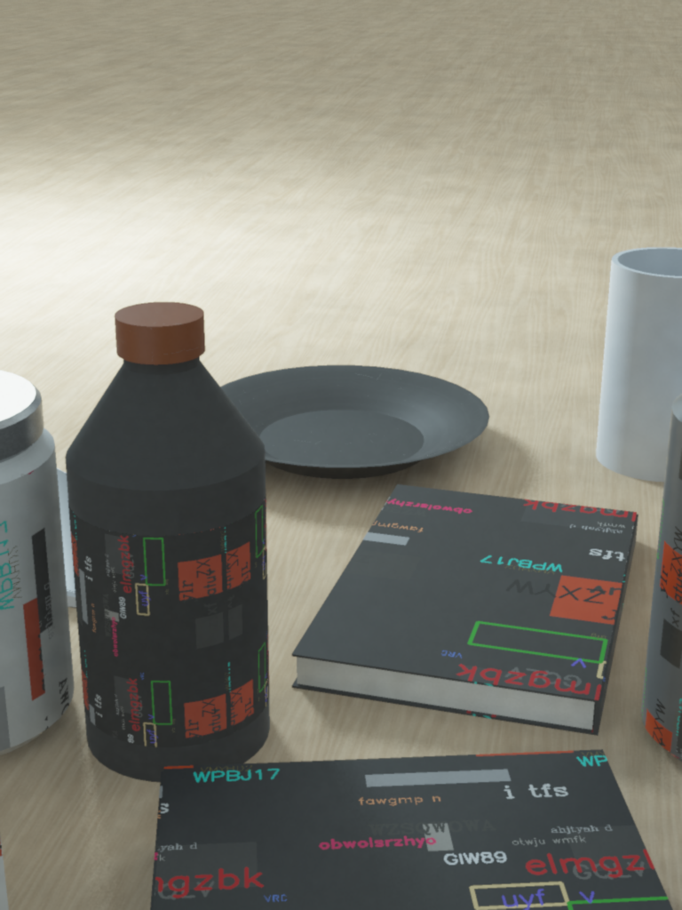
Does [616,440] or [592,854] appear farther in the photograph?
[616,440]

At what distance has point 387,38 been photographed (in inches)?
122.92

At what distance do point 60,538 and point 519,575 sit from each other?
0.210 metres

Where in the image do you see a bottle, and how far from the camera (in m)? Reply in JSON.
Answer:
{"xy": [170, 557], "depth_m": 0.455}

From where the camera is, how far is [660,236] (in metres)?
1.288

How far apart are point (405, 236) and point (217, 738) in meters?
0.859

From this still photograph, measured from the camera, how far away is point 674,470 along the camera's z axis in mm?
470

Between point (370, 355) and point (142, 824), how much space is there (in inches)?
20.78

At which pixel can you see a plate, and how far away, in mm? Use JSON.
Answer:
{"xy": [355, 418], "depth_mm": 821}

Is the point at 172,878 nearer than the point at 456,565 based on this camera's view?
Yes

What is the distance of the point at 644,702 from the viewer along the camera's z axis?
512 millimetres

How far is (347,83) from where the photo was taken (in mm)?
2360

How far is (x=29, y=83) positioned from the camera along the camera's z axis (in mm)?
2329

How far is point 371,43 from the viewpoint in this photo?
3023mm

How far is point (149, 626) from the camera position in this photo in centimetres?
46.5

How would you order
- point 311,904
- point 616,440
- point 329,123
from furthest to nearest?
point 329,123 → point 616,440 → point 311,904

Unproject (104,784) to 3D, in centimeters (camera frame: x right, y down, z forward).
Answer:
(-8.4, 11.7, 48.7)

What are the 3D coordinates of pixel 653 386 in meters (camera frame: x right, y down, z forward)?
(0.166, -0.036, 0.725)

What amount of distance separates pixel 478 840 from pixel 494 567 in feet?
0.697
